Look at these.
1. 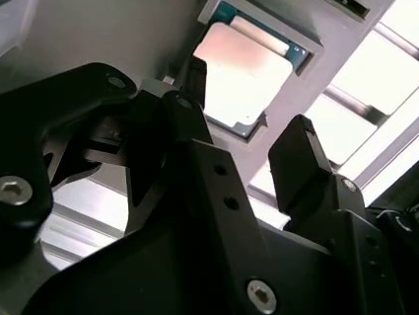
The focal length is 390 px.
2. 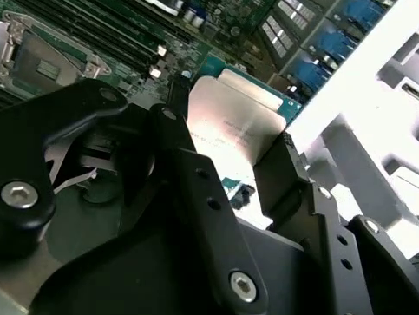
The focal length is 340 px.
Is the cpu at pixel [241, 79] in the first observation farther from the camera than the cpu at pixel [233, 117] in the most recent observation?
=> yes
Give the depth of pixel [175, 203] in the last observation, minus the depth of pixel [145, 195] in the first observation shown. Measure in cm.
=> -2.7 centimetres
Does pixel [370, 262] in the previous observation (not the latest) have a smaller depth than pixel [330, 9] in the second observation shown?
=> yes
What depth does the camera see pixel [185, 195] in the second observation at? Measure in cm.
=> 8.1 centimetres
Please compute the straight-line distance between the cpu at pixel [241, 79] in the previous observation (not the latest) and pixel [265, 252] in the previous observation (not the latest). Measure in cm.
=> 11.6 centimetres
